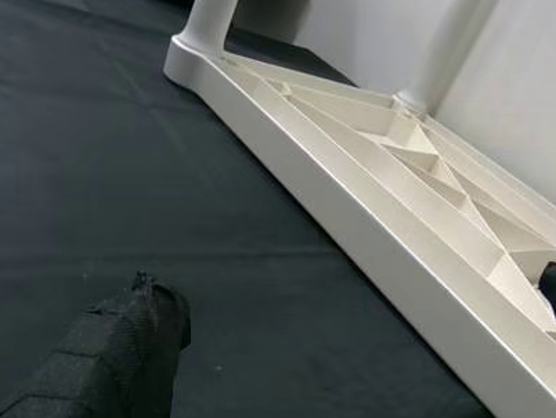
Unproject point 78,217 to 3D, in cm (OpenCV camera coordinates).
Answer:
(-11.0, 0.6, 32.4)

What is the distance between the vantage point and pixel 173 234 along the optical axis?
347 mm

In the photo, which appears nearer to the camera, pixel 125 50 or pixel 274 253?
pixel 274 253

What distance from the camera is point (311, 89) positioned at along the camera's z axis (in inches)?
25.87

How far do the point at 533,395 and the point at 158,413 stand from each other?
27.3 centimetres

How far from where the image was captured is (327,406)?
273 mm

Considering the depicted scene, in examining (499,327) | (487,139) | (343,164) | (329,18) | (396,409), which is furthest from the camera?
(329,18)

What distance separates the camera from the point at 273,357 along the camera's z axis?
0.947 ft

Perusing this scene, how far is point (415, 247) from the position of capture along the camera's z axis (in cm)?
39.1

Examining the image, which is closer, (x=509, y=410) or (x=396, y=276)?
(x=509, y=410)

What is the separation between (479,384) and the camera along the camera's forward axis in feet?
1.057

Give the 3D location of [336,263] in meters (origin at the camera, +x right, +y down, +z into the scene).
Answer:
(0.043, 0.040, 0.400)

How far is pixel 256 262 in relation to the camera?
360mm

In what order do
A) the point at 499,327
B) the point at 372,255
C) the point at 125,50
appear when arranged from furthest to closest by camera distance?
the point at 125,50 → the point at 372,255 → the point at 499,327

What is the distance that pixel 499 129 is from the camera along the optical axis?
2.439ft

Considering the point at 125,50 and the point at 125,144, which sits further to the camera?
the point at 125,50

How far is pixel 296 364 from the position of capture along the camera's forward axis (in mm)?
291

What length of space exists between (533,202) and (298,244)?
1.132 feet

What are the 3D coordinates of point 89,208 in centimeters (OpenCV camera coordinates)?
(-10.8, 0.0, 33.6)

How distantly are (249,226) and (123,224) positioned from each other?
0.300 ft

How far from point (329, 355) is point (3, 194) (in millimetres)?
196

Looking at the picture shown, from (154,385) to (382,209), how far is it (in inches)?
13.96

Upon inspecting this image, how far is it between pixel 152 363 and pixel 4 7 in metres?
0.561
